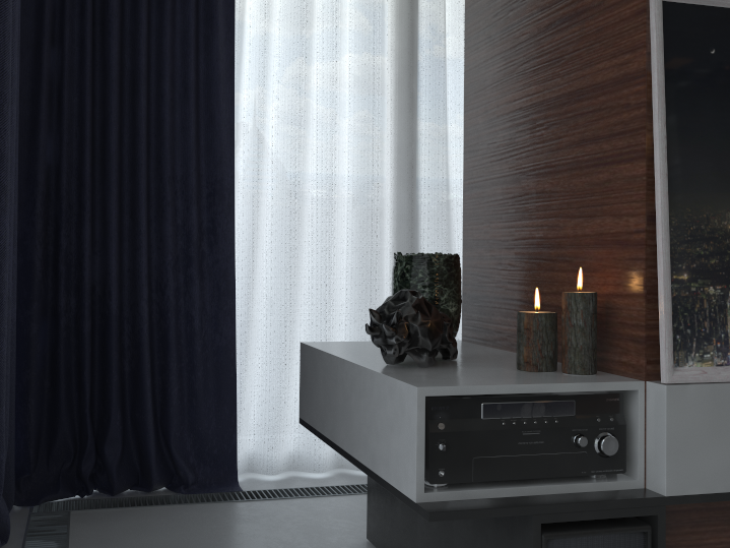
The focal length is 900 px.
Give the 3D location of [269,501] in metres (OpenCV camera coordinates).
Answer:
(-0.28, 0.67, 2.66)

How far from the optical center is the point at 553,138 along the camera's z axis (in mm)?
1905

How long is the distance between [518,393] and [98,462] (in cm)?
161

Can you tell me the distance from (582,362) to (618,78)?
0.53 metres

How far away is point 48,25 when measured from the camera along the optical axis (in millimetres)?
2587

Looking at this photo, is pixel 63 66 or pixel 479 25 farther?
pixel 63 66

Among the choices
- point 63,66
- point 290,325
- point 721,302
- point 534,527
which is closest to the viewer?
point 534,527

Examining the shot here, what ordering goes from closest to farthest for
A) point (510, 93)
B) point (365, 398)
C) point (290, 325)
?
point (365, 398)
point (510, 93)
point (290, 325)

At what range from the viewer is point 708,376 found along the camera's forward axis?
1581 millimetres

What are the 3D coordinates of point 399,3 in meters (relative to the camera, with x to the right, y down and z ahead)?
(0.12, -0.93, 3.07)

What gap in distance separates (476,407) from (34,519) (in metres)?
1.47

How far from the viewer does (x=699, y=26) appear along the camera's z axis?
5.31 feet

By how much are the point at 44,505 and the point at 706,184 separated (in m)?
1.99

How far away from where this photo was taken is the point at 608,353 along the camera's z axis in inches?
67.4

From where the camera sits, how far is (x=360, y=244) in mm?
3019

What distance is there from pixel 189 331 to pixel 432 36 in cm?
130

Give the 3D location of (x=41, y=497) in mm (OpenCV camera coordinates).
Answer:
(-934, 643, 2588)

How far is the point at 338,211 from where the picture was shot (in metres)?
3.00

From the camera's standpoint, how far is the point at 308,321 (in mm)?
2990

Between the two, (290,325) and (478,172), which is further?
(290,325)

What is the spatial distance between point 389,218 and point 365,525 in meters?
1.08

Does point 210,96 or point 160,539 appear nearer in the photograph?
point 160,539

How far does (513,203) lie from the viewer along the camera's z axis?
2.08 m
